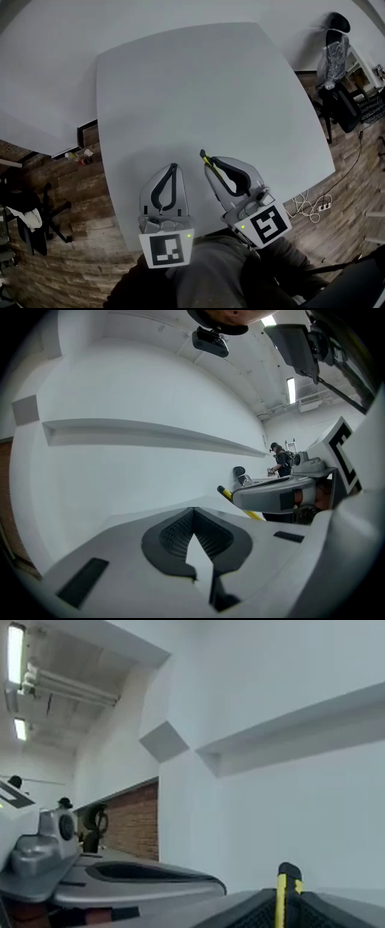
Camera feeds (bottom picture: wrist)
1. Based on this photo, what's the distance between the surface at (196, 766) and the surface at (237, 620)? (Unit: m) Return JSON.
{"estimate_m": 0.92}
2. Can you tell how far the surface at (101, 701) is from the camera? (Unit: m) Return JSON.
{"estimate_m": 3.24}
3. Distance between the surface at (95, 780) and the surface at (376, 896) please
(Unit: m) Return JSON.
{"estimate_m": 3.62}
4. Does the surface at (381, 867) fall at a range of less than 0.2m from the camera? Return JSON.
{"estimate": false}
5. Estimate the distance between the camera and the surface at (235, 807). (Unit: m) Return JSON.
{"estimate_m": 1.17}
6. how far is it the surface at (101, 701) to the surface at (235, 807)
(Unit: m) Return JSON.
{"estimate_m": 2.82}
